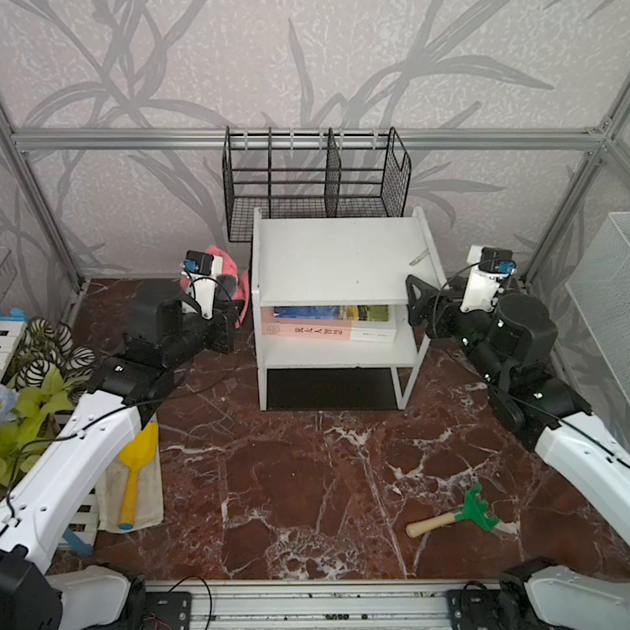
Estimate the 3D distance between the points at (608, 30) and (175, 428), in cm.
107.7
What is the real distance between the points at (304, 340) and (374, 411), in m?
0.24
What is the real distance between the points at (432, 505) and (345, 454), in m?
0.18
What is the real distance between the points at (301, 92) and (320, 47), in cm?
8.5
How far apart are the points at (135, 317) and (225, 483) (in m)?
0.46
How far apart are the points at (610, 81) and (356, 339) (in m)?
0.68
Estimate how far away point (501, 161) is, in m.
1.03
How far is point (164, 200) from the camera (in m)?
1.11
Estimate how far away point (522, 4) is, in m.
0.81
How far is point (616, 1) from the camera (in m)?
0.80
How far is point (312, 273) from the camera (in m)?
0.74
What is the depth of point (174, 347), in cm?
62.7
